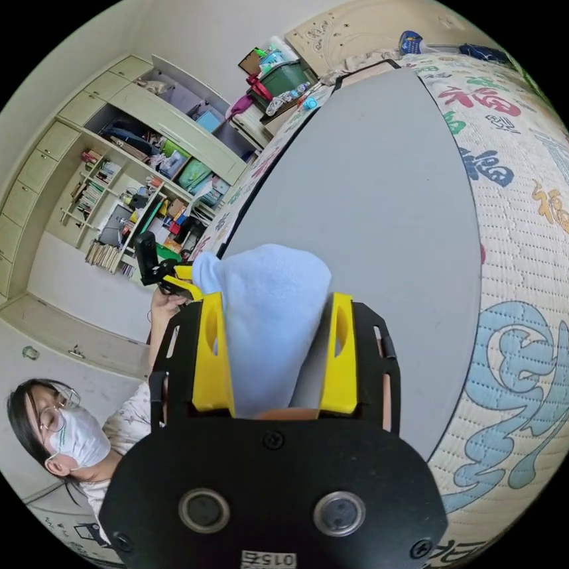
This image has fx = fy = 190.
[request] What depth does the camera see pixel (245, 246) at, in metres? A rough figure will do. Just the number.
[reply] 0.41
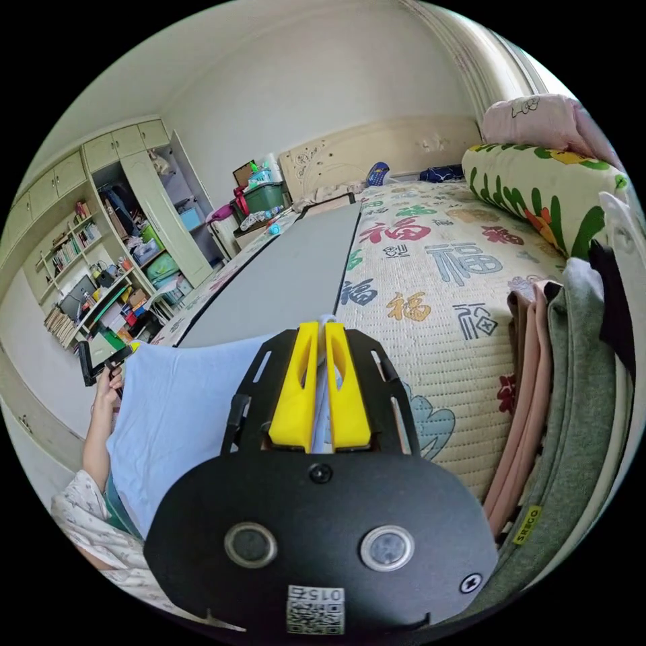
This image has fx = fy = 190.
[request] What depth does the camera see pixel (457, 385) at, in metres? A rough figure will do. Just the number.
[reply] 0.20
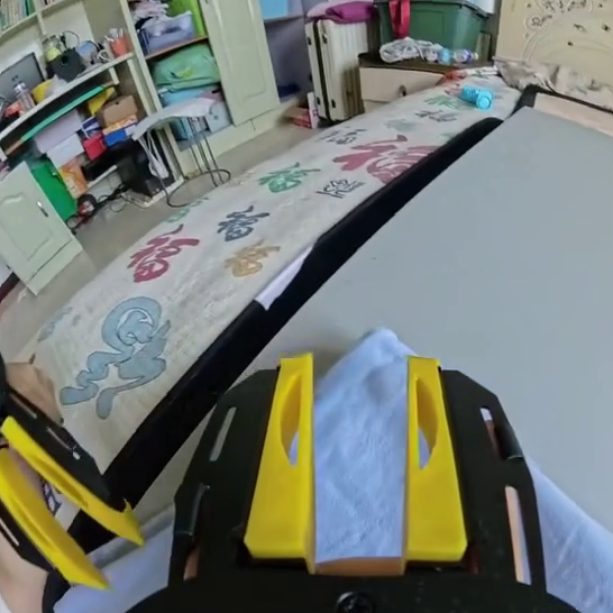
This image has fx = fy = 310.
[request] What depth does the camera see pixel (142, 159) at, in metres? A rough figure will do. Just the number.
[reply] 1.97
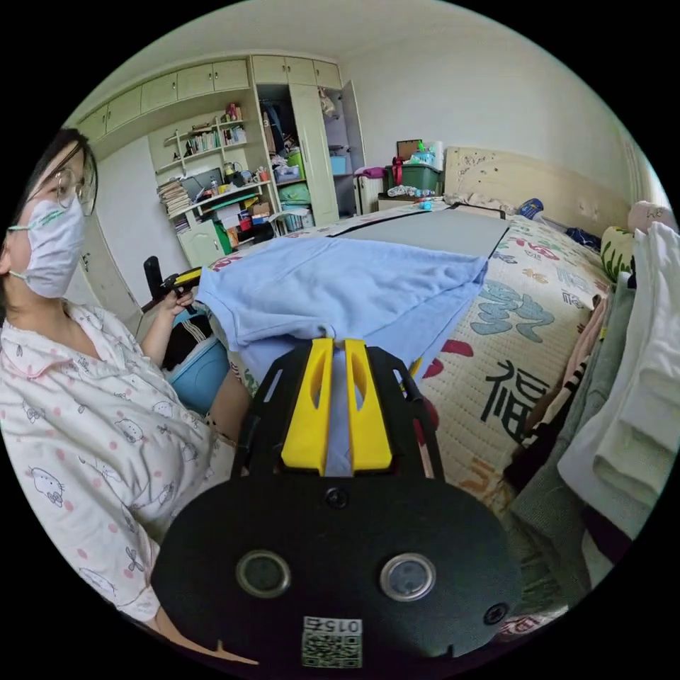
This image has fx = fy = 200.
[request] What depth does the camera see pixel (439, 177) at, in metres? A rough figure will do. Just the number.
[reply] 1.79
